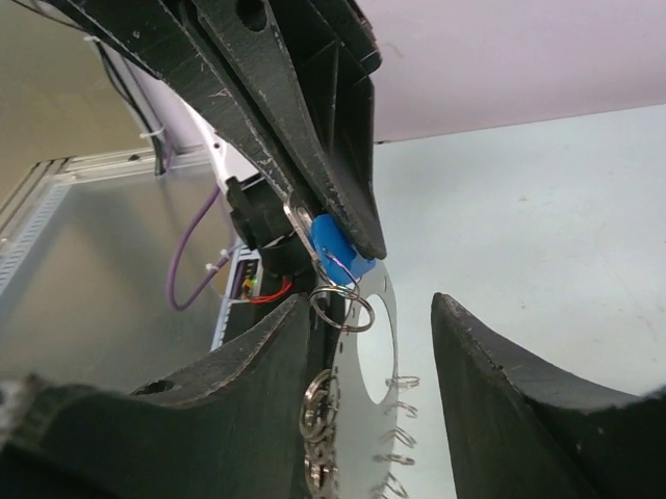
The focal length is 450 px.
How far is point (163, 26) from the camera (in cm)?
12.4
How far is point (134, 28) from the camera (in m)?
0.12
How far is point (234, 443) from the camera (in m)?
0.07
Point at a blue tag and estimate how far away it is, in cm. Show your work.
Position in the image: (332, 241)
Edge pixels: (311, 227), (360, 277)
Apparent size = sqrt((360 - 311)^2 + (277 - 227)^2) = 70 px
True size ≈ 2.1 cm
Depth = focal length * true size / apparent size = 450 * 2.1 / 70 = 13.5 cm
